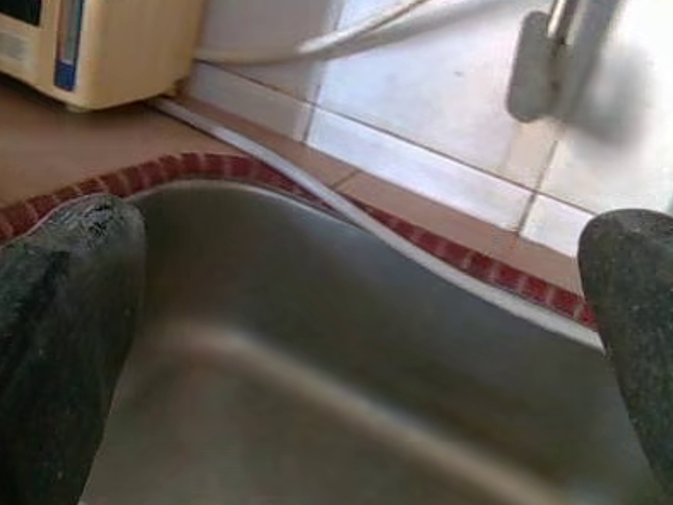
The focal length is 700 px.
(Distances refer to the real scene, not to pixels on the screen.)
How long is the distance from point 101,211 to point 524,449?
45.6 cm

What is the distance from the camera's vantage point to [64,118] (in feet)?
1.59

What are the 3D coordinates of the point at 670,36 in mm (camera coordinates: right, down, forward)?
(226, -146, 457)

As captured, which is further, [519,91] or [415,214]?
[415,214]

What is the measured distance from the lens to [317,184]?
49.9 cm

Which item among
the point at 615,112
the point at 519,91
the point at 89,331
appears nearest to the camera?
the point at 89,331

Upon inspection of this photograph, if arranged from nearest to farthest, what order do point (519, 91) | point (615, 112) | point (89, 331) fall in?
point (89, 331), point (519, 91), point (615, 112)

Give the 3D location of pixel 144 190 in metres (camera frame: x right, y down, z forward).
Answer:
(-0.130, -0.042, 0.452)

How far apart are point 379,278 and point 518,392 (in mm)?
120

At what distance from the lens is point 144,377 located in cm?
50.4

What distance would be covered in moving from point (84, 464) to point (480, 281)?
402 mm

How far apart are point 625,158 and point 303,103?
0.838ft

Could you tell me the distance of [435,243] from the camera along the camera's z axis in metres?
0.49

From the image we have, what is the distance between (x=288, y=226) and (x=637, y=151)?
0.26 metres

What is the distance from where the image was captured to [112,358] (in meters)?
0.09

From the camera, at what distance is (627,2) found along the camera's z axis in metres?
0.46

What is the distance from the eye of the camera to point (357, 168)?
0.57 meters

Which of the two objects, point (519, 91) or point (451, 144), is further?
point (451, 144)

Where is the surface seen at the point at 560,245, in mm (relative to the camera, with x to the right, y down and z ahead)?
(171, -7, 530)

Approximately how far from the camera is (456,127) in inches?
20.93

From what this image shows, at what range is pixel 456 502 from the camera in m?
0.49

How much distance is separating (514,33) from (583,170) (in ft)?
0.37
